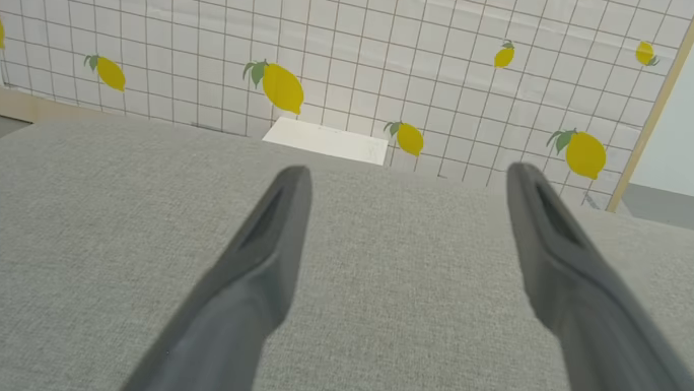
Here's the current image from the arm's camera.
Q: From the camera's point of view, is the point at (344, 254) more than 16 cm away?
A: Yep.
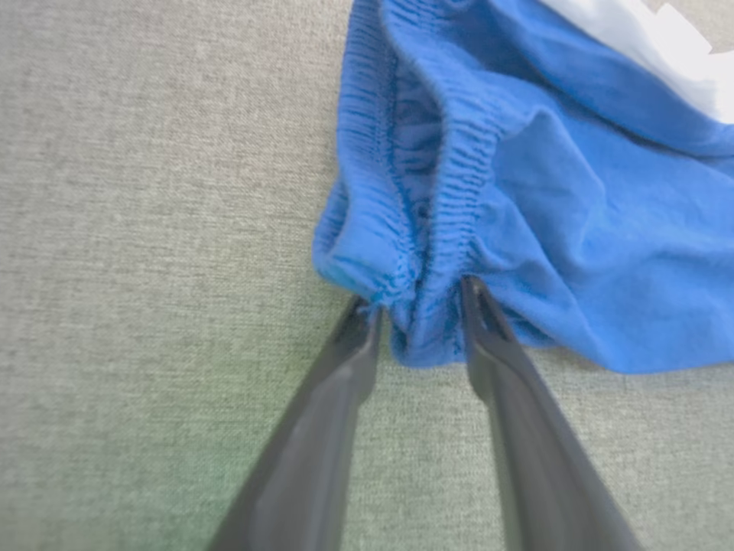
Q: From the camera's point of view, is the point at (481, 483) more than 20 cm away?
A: Nope.
